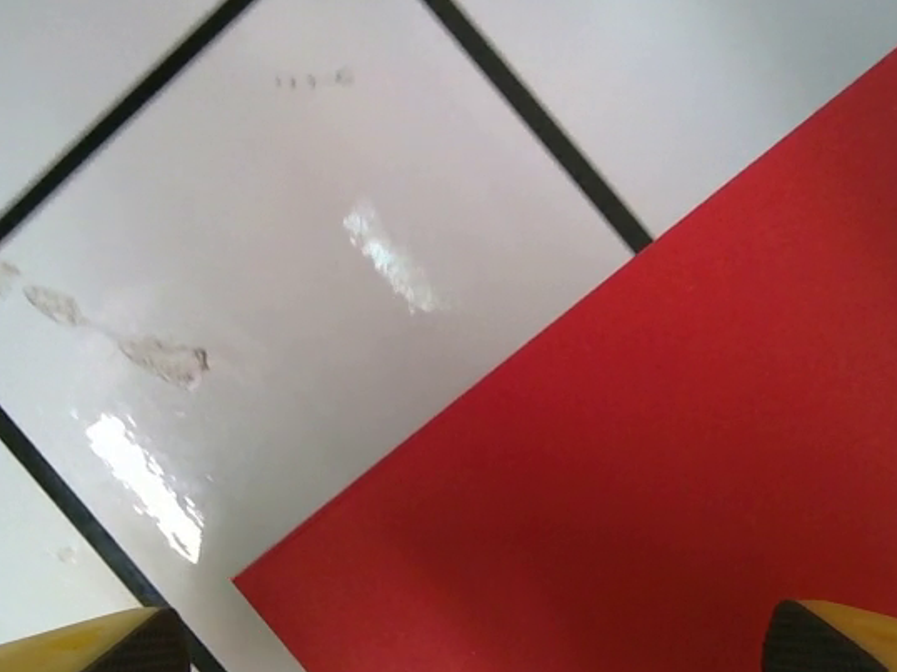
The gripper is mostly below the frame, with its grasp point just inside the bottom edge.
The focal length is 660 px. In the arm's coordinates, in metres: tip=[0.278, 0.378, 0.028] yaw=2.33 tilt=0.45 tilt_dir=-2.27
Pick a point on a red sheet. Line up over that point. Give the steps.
Red sheet: at (531, 606)
Where the gripper would land: (479, 605)
Error right in the picture ≈ 0.008 m
Error up in the picture ≈ 0.000 m
Picture right, in the arm's axes = (cos(yaw), sin(yaw)) = (cos(2.33), sin(2.33)) = (-0.688, 0.725)
Picture up, in the arm's axes = (-sin(yaw), cos(yaw)) = (-0.725, -0.688)
Move = error right * picture right + error up * picture up = 0.008 * (-0.688, 0.725) + 0.000 * (-0.725, -0.688) = (-0.006, 0.006) m
Goal = tip + move = (0.278, 0.378) + (-0.006, 0.006) = (0.272, 0.384) m
Distance to move = sqrt((-0.006)^2 + 0.006^2) = 0.008 m
Lined up before the move (within 0.02 m)? 0.008 < 0.02, so yes
